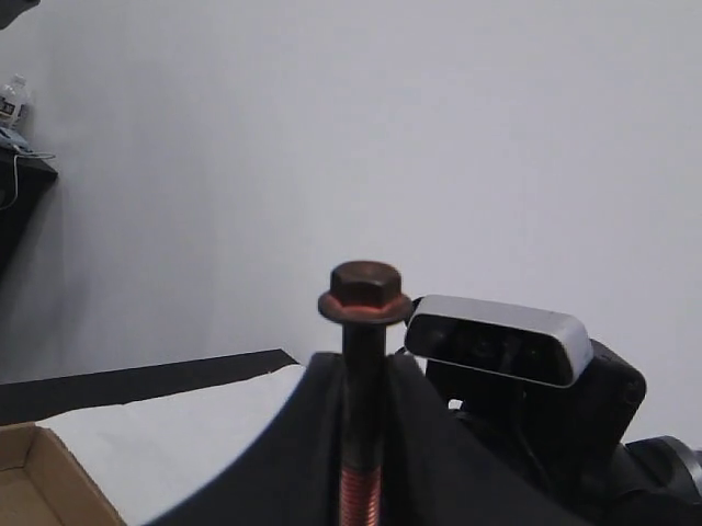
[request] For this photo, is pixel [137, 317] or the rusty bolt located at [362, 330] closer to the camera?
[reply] The rusty bolt located at [362, 330] sits closer.
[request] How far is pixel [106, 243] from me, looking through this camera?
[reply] 1.188 m or so.
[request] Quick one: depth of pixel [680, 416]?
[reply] Maybe 0.655 m.
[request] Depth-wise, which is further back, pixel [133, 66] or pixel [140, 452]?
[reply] My answer is pixel [133, 66].
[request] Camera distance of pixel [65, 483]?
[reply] Approximately 0.441 m.
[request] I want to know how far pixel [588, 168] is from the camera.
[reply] I'd say 0.723 m.
